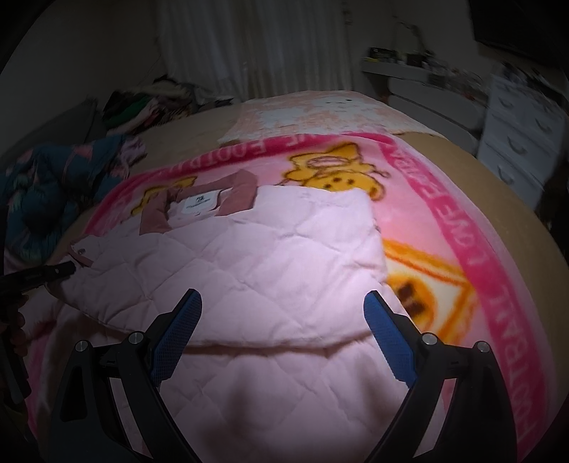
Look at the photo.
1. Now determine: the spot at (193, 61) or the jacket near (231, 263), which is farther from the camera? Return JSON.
{"result": "spot at (193, 61)"}
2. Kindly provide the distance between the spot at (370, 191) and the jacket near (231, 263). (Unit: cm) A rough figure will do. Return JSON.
{"result_cm": 27}
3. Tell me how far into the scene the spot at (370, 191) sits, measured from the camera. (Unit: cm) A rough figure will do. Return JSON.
{"result_cm": 36}
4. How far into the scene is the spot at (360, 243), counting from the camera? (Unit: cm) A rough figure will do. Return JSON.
{"result_cm": 22}
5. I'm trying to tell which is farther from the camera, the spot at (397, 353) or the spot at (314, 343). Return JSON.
{"result": "spot at (314, 343)"}
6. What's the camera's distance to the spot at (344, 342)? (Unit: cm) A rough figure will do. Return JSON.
{"result_cm": 17}
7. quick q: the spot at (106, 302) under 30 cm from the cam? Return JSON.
{"result": true}
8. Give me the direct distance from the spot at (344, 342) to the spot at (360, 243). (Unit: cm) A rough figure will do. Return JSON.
{"result_cm": 10}
